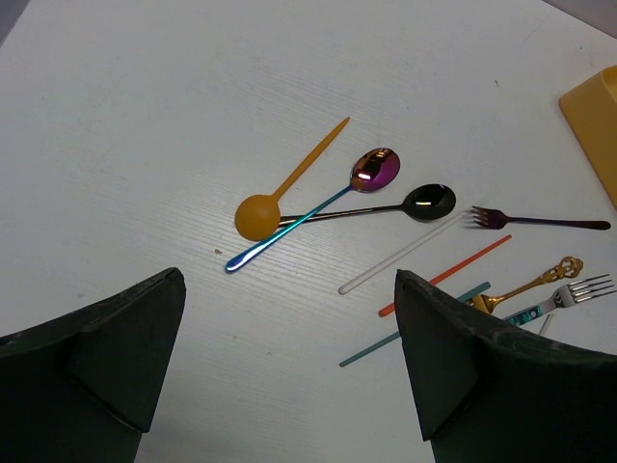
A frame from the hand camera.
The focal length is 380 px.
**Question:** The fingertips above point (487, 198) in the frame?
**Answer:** no

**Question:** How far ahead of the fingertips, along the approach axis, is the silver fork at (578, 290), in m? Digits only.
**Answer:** 0.149

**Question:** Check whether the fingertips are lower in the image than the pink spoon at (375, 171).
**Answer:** yes

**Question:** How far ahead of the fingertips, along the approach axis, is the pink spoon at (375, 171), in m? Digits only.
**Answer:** 0.211

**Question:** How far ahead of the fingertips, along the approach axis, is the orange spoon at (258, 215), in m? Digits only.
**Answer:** 0.158

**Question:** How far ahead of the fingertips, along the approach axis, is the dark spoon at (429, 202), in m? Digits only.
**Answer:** 0.196

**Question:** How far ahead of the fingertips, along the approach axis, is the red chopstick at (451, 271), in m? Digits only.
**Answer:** 0.146

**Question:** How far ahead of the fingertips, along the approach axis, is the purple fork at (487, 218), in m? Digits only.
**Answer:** 0.205

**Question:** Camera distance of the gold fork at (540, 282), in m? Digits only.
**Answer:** 0.429

